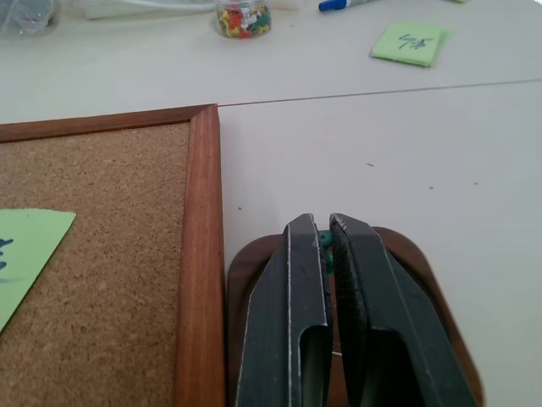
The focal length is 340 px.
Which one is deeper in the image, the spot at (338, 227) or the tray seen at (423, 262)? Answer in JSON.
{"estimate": "tray seen at (423, 262)"}
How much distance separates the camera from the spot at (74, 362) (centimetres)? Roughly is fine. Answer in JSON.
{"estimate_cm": 13}
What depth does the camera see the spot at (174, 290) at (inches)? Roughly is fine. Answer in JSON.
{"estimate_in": 6}
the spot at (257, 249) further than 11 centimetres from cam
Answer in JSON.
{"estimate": true}
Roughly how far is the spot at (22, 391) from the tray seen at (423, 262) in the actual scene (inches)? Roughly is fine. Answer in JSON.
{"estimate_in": 6}
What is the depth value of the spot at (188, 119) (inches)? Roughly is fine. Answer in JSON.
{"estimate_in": 9}
